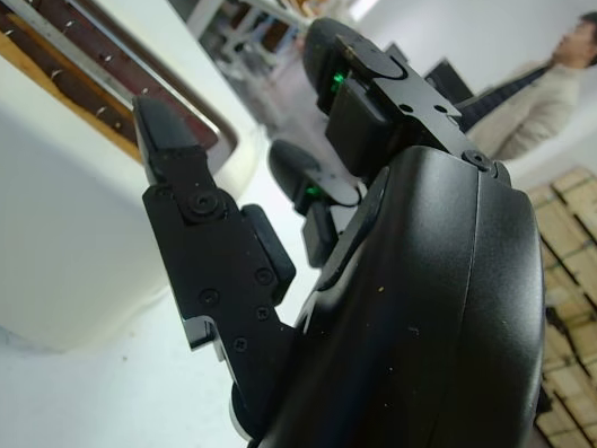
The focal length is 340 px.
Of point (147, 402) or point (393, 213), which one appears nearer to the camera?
point (393, 213)

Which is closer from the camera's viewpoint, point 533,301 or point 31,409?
point 533,301

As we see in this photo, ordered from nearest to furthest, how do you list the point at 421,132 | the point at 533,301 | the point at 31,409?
1. the point at 533,301
2. the point at 421,132
3. the point at 31,409

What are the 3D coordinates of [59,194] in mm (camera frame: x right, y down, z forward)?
(-106, -13, 150)

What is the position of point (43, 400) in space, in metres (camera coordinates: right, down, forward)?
(-0.161, 0.111, 0.211)

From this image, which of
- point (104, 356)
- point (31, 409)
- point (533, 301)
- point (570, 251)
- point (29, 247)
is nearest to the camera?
point (533, 301)

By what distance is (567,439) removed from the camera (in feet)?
8.356

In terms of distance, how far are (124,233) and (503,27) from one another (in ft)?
10.917

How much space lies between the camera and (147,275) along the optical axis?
0.190 m

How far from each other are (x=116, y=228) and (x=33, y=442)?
0.491ft

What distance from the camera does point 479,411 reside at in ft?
0.167

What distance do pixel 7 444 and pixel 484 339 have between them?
260 millimetres

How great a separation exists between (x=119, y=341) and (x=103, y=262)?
0.379 ft

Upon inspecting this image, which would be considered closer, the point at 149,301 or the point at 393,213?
the point at 393,213

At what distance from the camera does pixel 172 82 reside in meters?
0.222

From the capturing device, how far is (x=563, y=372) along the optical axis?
8.171 feet

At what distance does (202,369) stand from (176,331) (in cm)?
4.0

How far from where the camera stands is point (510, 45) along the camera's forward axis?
260.6cm

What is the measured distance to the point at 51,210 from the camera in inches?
6.14

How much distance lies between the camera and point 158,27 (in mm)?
555

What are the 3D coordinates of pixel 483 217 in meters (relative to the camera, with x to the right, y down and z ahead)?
(0.038, -0.001, 0.069)

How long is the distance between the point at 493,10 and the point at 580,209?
163.8 centimetres

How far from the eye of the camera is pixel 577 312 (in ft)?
7.773
